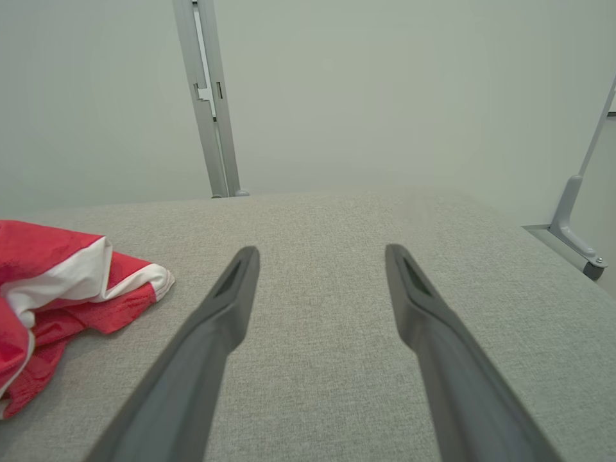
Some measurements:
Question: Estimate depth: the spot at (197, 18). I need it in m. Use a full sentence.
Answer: In camera coordinates, the spot at (197, 18) has a depth of 0.640 meters.

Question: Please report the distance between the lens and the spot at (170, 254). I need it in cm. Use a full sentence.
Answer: The distance from the camera to the spot at (170, 254) is 34.1 centimeters.

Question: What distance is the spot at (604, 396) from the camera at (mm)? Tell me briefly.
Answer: The spot at (604, 396) sits 207 millimeters from the camera.

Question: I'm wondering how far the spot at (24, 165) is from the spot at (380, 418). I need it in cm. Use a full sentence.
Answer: A straight line from the spot at (380, 418) to the spot at (24, 165) would be 94.8 centimeters long.

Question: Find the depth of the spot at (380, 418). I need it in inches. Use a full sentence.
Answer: The distance between the lens and the spot at (380, 418) is 7.8 inches.

